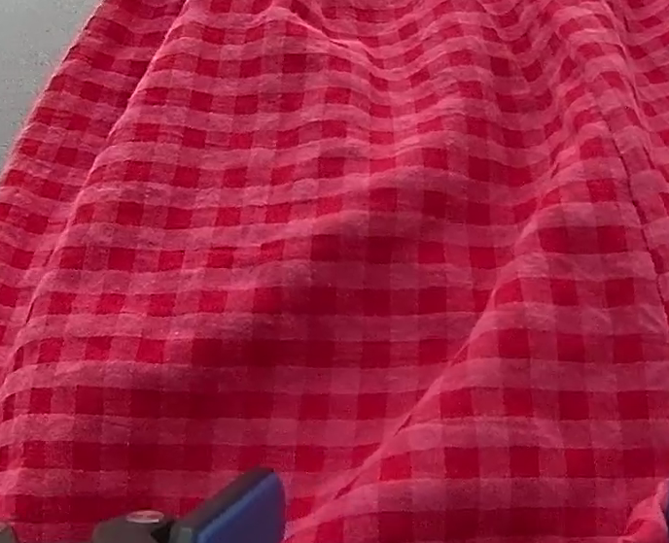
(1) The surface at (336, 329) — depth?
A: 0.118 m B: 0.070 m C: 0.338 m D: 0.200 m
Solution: D
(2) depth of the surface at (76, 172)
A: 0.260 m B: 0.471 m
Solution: A
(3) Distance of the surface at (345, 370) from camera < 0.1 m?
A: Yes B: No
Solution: B
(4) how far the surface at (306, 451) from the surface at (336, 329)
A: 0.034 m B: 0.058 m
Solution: A
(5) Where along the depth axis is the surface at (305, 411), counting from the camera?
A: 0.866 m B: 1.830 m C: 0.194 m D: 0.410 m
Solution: C
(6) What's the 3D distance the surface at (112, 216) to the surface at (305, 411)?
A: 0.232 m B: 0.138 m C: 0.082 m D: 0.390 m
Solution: C
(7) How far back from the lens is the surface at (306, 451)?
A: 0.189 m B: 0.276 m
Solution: A
